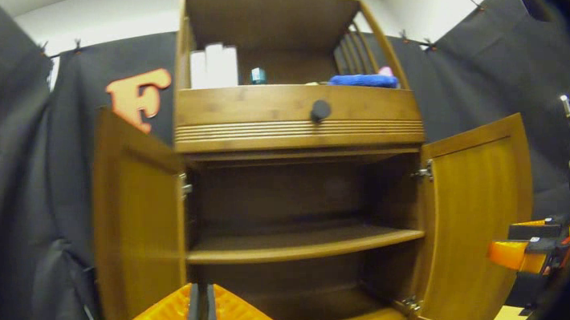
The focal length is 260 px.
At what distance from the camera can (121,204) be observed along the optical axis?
0.677 ft

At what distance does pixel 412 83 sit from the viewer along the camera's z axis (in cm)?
129.8

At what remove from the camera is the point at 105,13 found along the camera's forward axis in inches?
48.39

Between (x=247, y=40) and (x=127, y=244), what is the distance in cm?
88.1

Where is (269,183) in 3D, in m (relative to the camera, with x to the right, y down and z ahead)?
(-0.046, 0.080, 0.784)

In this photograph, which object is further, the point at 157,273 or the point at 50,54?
the point at 50,54

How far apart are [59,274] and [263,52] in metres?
1.331

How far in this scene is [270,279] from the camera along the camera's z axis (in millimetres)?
756

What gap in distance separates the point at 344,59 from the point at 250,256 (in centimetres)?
87.4

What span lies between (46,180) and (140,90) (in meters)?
0.610

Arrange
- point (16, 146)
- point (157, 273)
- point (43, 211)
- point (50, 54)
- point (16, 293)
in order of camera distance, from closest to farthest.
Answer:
point (157, 273) < point (16, 293) < point (16, 146) < point (43, 211) < point (50, 54)

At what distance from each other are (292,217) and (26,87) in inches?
46.93

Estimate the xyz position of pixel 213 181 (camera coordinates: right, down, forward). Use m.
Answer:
(-0.213, 0.075, 0.753)

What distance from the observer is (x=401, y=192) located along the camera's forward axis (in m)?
0.639

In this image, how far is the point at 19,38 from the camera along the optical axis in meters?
0.511

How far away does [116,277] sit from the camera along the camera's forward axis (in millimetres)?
176

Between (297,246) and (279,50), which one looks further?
(279,50)

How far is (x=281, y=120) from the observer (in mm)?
491

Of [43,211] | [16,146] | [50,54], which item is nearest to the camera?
[16,146]

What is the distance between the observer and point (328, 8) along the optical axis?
0.727 meters

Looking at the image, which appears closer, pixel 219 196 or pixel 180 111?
pixel 180 111

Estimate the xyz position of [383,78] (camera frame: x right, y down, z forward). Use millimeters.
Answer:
(259, -221, 586)

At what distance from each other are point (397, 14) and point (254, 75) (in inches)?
77.10
